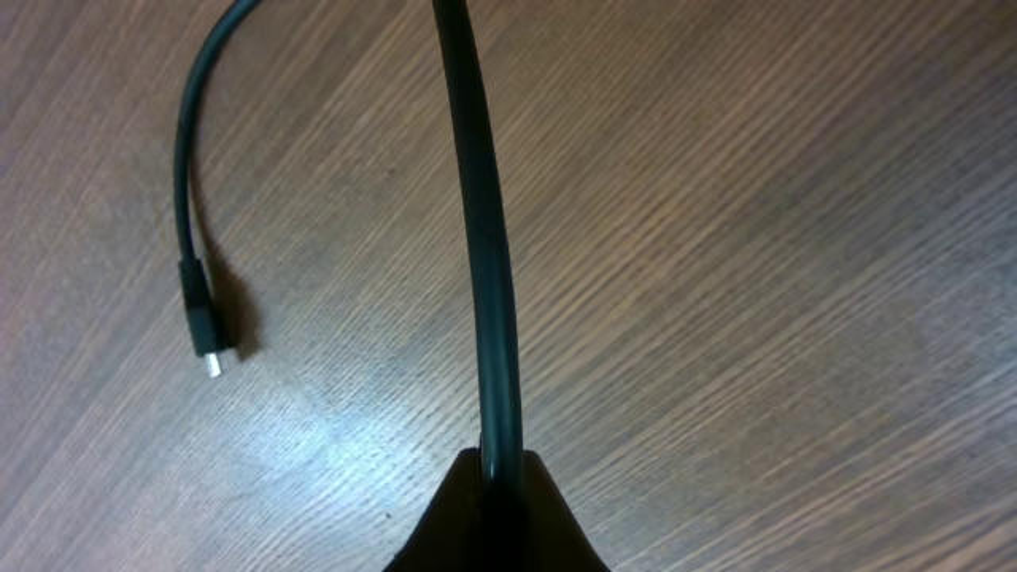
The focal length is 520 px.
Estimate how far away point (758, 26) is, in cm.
15.4
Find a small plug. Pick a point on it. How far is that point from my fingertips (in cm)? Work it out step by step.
Where the fingertips would meet: at (502, 473), depth ≈ 9.5 cm
Small plug: at (210, 339), depth ≈ 21.8 cm
Forward = object depth - fingertip depth = 21.8 - 9.5 = 12.3 cm
Right of the fingertips ≈ -12.4 cm
Down from the fingertips ≈ -1.2 cm
Total distance = √(forward² + right² + down²) = √(12.3² + (-12.4)² + (-1.2)²) = 17.5 cm
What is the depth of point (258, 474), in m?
0.230
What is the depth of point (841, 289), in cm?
15.7
